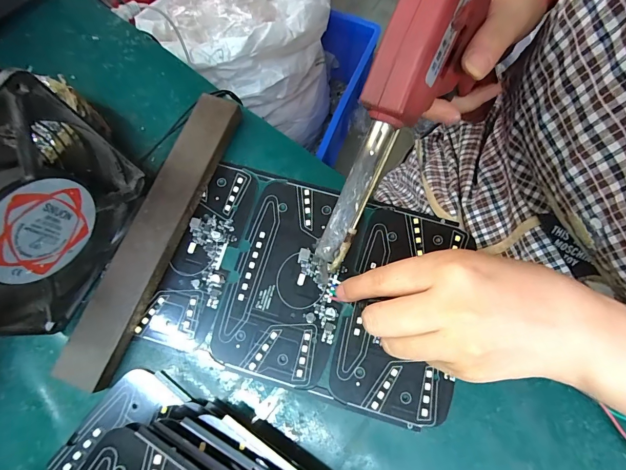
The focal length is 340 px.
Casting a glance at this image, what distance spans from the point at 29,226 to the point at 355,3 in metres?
1.40

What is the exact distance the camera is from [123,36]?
0.29 m

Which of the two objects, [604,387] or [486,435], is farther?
[486,435]

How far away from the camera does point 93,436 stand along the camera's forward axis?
207 mm

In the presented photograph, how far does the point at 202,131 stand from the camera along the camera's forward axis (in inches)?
9.78

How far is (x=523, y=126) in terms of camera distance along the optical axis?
0.23 metres

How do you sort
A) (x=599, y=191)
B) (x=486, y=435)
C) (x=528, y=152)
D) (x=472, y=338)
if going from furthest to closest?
(x=528, y=152), (x=486, y=435), (x=599, y=191), (x=472, y=338)

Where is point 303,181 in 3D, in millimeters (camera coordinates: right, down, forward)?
(-7, -39, 253)

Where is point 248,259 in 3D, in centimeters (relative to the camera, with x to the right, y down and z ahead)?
(-4.5, 1.7, 23.9)

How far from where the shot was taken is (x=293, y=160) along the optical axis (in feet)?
0.84

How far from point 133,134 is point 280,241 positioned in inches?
5.66

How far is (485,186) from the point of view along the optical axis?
323 millimetres

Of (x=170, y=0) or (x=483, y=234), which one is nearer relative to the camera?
(x=483, y=234)

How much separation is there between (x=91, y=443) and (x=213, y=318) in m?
0.10

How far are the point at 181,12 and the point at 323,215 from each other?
648 mm

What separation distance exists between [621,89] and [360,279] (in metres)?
0.16

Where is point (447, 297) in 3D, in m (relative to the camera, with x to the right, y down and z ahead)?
(0.063, 0.029, 0.161)

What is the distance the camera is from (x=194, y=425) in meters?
0.19

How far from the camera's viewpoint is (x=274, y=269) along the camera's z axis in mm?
237

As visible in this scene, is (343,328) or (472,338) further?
(343,328)

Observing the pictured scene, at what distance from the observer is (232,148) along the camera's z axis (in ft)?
0.85

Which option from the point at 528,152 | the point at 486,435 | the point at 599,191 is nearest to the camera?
the point at 599,191

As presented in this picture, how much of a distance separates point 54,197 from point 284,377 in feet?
0.54
